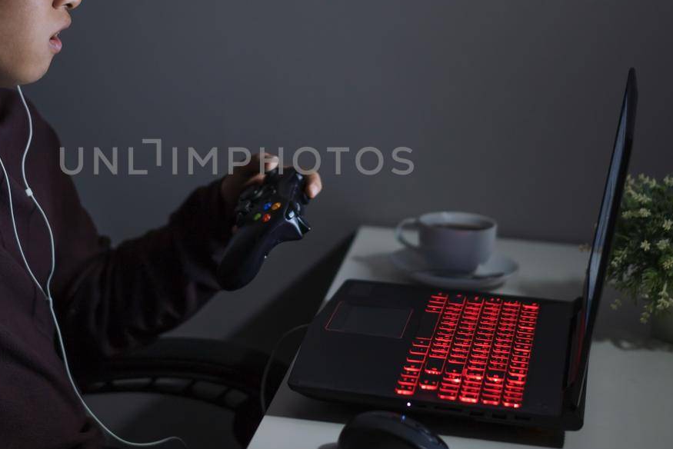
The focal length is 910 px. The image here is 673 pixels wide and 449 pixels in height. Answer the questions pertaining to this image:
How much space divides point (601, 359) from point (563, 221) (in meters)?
0.45

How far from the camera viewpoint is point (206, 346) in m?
1.23

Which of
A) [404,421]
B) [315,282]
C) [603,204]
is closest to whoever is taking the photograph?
[404,421]

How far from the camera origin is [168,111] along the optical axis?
154 centimetres

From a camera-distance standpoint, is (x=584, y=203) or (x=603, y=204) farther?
(x=584, y=203)

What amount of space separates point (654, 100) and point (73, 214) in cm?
90

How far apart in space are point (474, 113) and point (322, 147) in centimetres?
25

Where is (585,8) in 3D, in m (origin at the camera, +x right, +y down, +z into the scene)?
(0.38, -0.33, 1.41)

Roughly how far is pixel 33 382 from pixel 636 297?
73 cm

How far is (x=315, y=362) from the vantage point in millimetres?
946

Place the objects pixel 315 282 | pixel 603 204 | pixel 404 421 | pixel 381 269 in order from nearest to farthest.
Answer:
pixel 404 421, pixel 603 204, pixel 381 269, pixel 315 282

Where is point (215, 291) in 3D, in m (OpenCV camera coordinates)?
(-0.17, 0.09, 1.29)

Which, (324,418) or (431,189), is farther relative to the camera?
(431,189)

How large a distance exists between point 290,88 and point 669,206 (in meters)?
0.63

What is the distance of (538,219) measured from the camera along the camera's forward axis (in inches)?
60.0

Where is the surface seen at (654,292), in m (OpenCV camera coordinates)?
(0.36, 0.08, 1.10)

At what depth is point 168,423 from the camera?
1.72 meters

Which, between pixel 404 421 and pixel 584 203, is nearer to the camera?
pixel 404 421

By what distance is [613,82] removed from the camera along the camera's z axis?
1442mm

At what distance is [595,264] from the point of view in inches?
44.7

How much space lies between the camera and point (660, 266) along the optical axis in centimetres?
111

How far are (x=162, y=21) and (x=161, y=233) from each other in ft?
1.37

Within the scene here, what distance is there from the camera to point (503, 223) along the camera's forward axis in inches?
60.4
